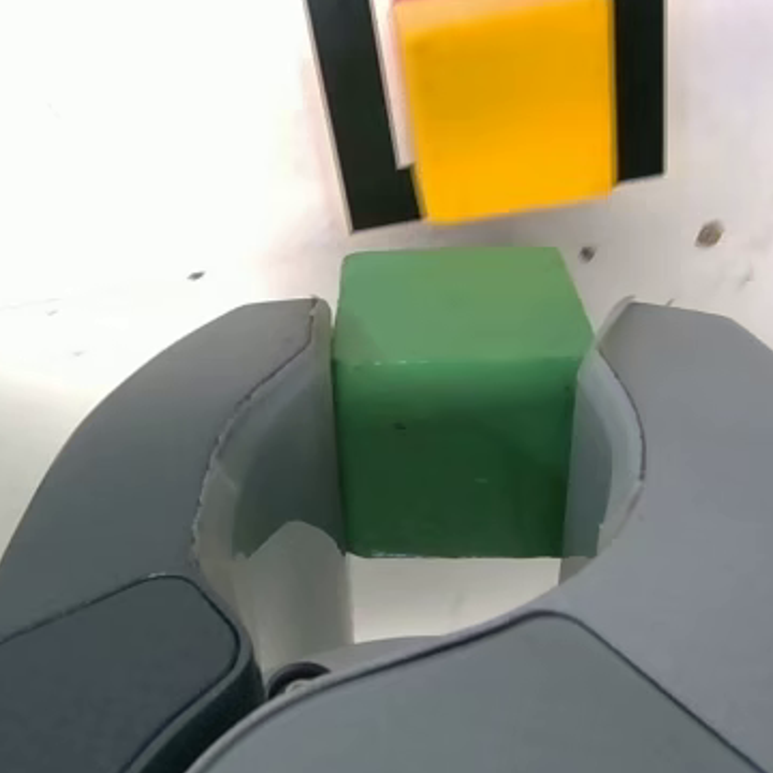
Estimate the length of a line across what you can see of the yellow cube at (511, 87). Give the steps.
True size: about 4.2 cm
Edge pixels: (402, 105), (612, 72)
Apparent size = sqrt((612 - 402)^2 + (105 - 72)^2) = 213 px
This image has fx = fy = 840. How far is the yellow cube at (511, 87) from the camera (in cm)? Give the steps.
Depth = focal length * true size / apparent size = 840 * 4.2 / 213 = 16.6 cm
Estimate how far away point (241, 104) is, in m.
0.246
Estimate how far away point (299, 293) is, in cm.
27.7
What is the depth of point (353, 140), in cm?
25.1
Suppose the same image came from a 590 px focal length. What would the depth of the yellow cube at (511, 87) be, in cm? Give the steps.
Depth = focal length * true size / apparent size = 590 * 4.2 / 213 = 11.6 cm
